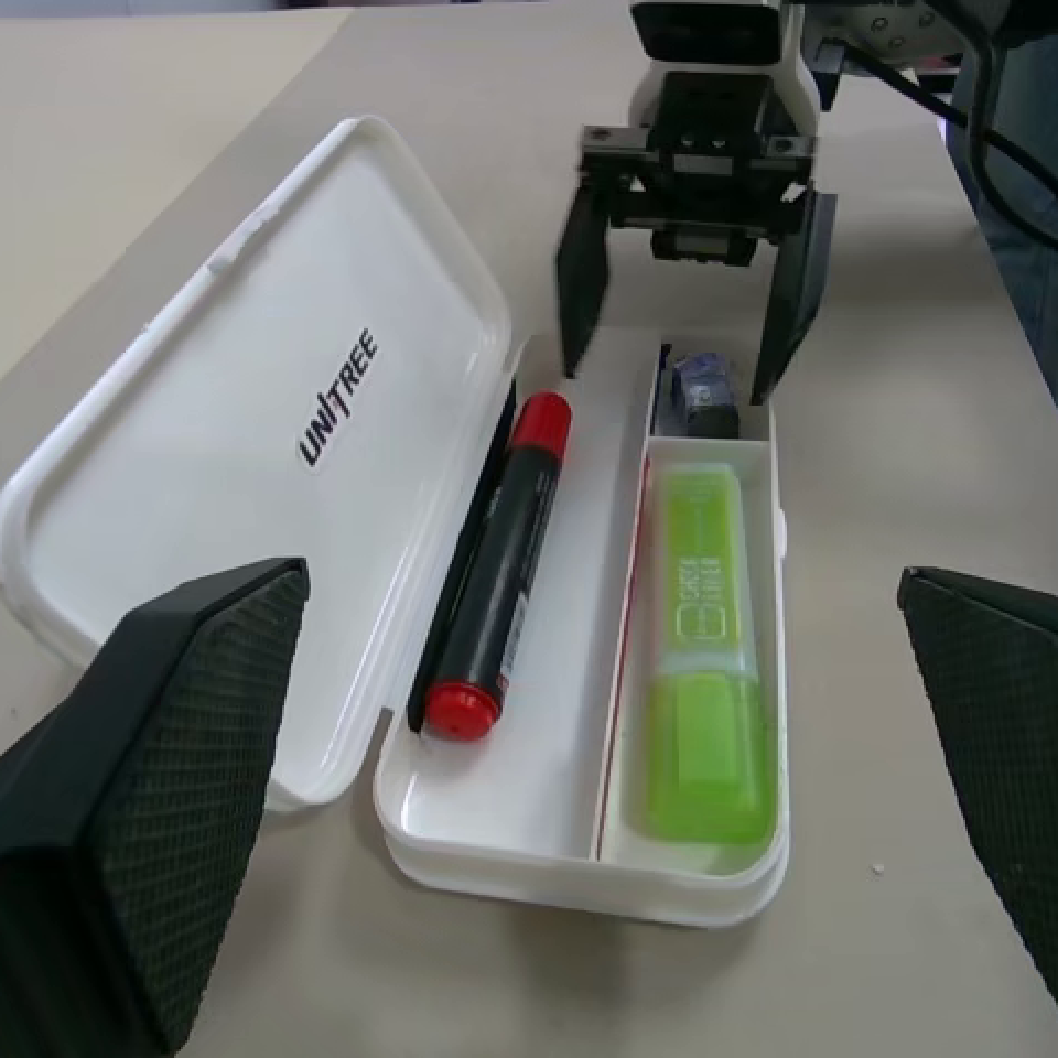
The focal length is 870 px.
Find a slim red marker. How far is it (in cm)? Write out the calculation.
Location: (499, 565)
Opposite edges: (474, 557), (535, 578)
Size in pixels = sqrt((535 - 474)**2 + (578 - 557)**2) = 65 px
Real size ~ 1.7 cm
Depth = focal length * real size / size in pixels = 870 * 1.7 / 65 = 22.8 cm
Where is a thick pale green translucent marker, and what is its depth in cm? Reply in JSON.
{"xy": [702, 664], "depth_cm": 20.7}
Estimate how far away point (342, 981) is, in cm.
17.0
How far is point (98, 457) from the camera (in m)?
0.148
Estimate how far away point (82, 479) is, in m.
0.145
